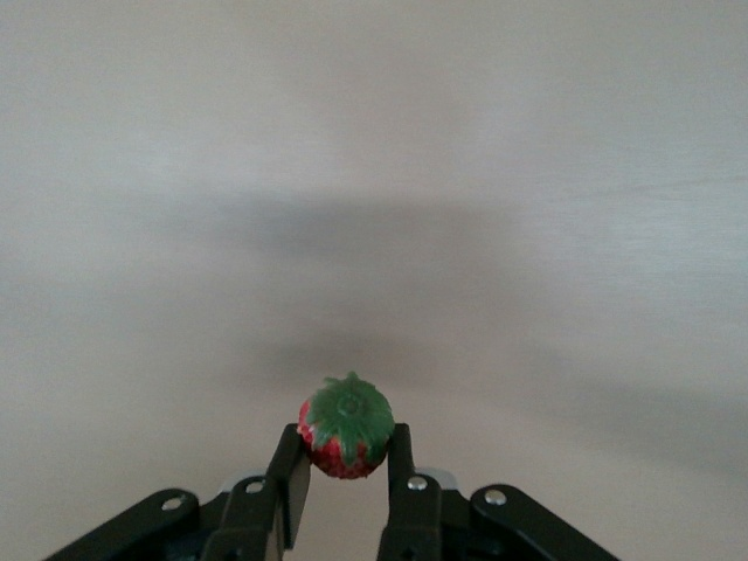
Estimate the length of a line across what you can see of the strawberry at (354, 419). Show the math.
Real span ≈ 3.1 cm
Opposite edges: (315, 463), (380, 391)
Span in pixels = √((380 - 315)² + (463 - 391)²) = 97 px
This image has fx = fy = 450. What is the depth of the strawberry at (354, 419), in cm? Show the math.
Depth = focal length × real span / span in pixels = 450 × 3.1 / 97 = 14.4 cm
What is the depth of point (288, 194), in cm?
27.5
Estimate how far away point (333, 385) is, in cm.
15.7
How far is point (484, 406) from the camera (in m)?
0.26
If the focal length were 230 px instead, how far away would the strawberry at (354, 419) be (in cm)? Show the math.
Depth = focal length × real span / span in pixels = 230 × 3.1 / 97 = 7.4 cm
